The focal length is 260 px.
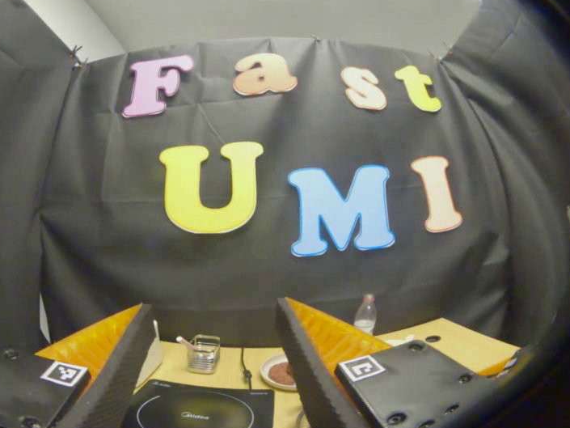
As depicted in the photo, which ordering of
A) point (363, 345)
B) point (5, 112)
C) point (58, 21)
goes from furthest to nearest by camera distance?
point (58, 21) > point (5, 112) > point (363, 345)

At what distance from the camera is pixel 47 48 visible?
564mm

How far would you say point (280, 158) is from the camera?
84.7 centimetres

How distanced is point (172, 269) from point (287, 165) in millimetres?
532

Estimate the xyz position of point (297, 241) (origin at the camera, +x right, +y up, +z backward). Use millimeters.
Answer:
(43, -97, -805)

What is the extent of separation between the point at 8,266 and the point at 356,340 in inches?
37.11

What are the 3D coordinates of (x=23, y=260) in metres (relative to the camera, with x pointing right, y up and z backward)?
(-0.834, -0.214, -0.515)

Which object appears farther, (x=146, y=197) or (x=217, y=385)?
(x=146, y=197)

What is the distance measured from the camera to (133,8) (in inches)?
51.97

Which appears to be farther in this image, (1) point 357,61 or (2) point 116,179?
(1) point 357,61

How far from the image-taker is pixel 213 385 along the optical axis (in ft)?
1.68

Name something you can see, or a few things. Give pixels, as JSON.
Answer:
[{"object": "cooktop", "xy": [195, 422]}]

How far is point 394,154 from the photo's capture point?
90.9cm

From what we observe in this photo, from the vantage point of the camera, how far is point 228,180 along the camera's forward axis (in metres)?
0.81

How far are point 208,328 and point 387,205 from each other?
0.75 meters

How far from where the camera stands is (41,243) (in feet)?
2.03

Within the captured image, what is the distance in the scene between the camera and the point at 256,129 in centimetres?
85.5

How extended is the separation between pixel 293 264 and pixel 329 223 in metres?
0.18
